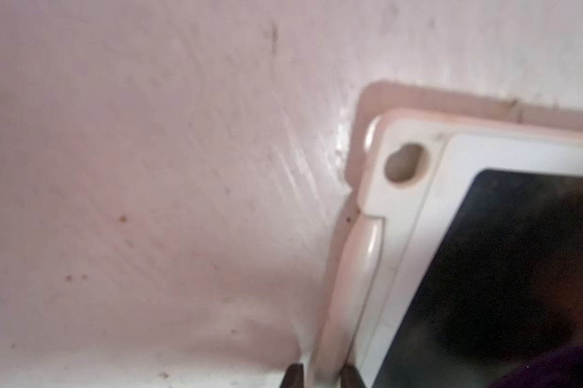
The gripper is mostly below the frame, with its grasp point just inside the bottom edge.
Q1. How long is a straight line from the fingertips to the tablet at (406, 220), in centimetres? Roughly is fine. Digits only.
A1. 6

